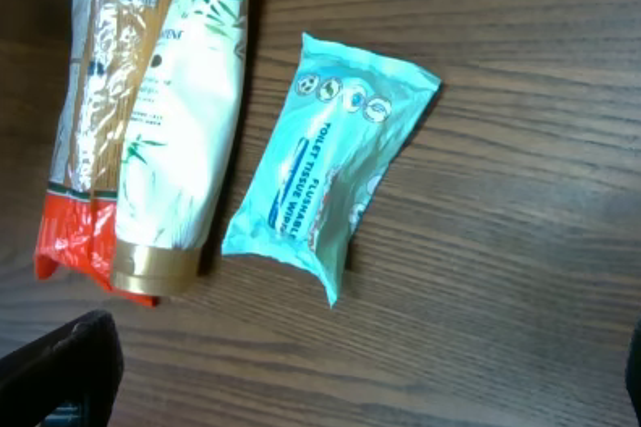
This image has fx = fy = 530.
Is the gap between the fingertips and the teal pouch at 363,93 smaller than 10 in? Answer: Yes.
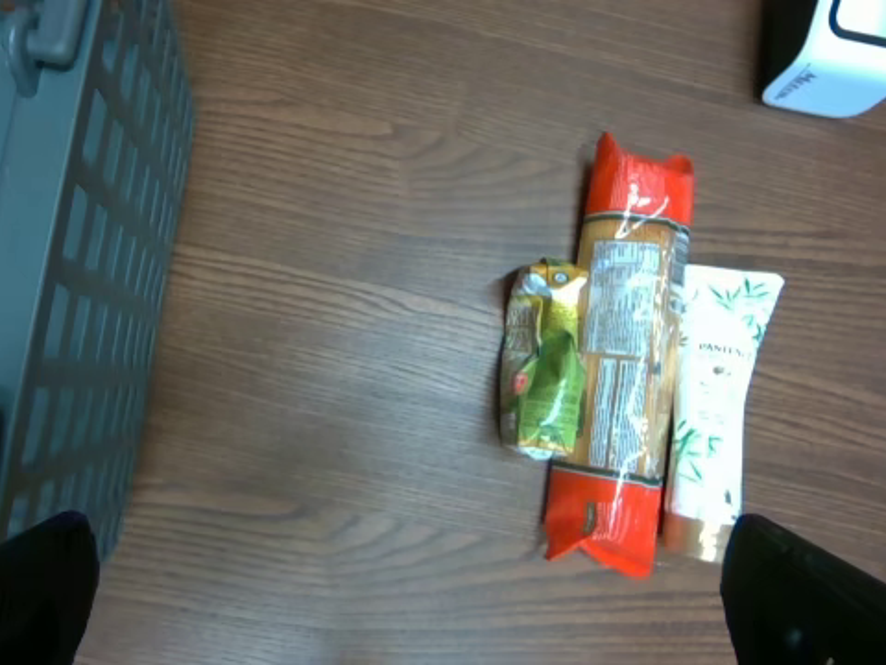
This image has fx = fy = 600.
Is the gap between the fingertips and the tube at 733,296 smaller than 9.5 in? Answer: No.
